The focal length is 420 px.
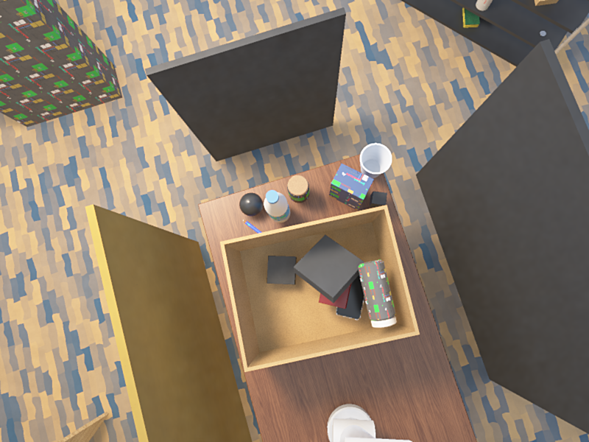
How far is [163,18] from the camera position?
2.075m

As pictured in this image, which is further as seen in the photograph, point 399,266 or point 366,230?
point 366,230

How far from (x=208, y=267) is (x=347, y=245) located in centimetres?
88.1

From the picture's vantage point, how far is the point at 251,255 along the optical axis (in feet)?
3.960

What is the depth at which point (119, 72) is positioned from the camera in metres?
2.044

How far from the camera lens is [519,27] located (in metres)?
1.796

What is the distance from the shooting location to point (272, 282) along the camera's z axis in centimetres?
115.0

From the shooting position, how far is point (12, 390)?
6.065 ft

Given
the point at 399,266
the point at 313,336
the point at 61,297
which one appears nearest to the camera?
the point at 399,266

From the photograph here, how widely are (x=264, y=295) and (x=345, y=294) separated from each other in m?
0.240

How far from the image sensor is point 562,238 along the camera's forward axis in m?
0.977

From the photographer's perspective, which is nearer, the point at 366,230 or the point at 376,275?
the point at 376,275

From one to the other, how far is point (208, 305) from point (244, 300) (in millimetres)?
702

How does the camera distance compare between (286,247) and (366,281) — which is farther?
(286,247)

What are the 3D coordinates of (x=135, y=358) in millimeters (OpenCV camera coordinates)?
(-365, 316, 976)

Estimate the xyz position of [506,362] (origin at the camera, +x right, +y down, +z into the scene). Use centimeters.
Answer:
(76.4, 51.2, 153.2)

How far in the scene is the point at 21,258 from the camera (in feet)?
6.340

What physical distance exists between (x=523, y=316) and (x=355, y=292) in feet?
1.796

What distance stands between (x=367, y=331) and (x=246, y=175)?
104.5cm

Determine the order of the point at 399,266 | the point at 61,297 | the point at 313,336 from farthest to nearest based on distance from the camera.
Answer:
the point at 61,297 > the point at 313,336 > the point at 399,266

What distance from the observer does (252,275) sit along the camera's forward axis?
1.199m

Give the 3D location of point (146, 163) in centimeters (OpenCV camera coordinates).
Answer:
(-68.5, -26.8, 197.1)

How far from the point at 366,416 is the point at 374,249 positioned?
1.439 ft
